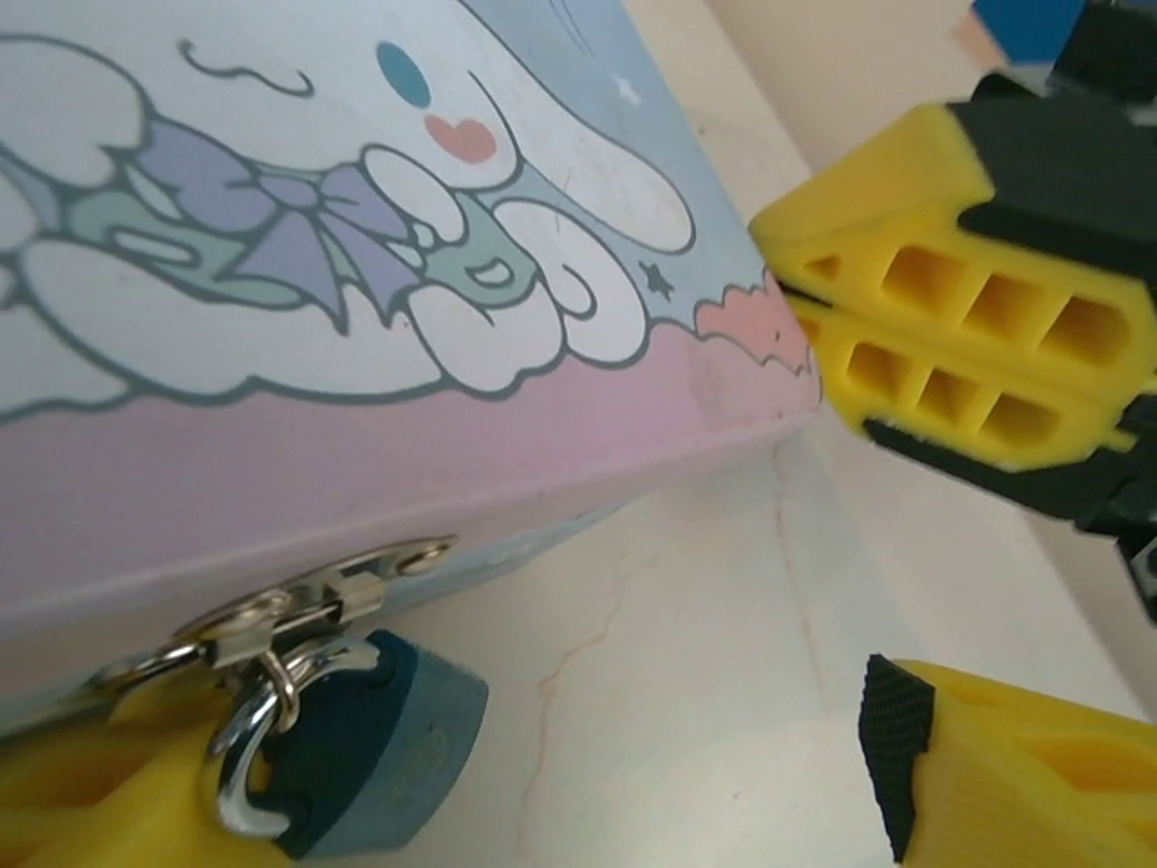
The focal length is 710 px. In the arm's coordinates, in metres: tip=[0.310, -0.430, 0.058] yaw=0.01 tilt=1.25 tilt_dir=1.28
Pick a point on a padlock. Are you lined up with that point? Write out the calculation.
Padlock: pixel (371, 749)
Going straight down, the gripper lands at: (422, 762)
Gap right in the picture ≈ -0.025 m
Gap up in the picture ≈ -0.010 m
Picture right, in the arm's axes = (cos(yaw), sin(yaw)) = (cos(0.01), sin(0.01)) = (1.000, 0.010)
Picture up, in the arm's axes = (-sin(yaw), cos(yaw)) = (-0.010, 1.000)
Move = gap right * picture right + gap up * picture up = -0.025 * (1.000, 0.010) + (-0.010) * (-0.010, 1.000) = (-0.025, -0.010) m
New position = tip + move = (0.310, -0.430) + (-0.025, -0.010) = (0.285, -0.440) m
Length of the move = sqrt((-0.025)^2 + (-0.010)^2) = 0.027 m
Lined up (within 0.02 m)? 0.027 >= 0.02, so no
